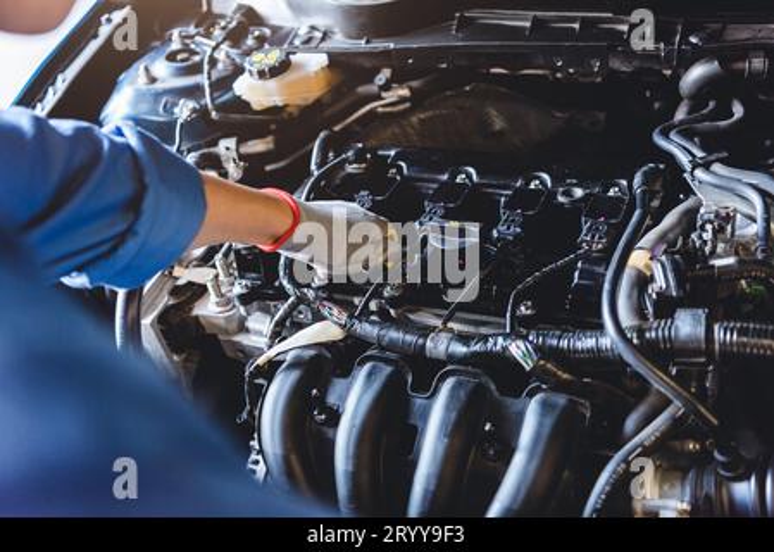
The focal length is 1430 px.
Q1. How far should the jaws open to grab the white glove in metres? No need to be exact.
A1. 0.1 metres

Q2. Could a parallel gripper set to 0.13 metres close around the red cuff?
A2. yes

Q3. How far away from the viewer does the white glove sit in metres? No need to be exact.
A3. 1.5 metres

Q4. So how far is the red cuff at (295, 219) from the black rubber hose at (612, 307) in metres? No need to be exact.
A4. 0.4 metres

